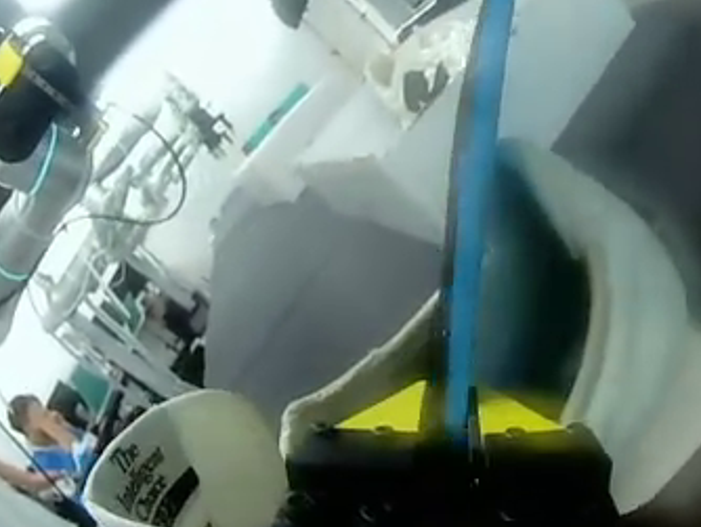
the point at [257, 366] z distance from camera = 53.7 cm
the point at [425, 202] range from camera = 28.5 cm
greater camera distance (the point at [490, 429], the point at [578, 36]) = the point at [578, 36]
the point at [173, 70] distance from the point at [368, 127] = 419.4 cm
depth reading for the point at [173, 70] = 397.6 cm
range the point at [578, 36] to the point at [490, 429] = 34.4 cm
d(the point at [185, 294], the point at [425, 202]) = 365.3 cm
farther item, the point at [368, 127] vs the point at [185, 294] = the point at [185, 294]
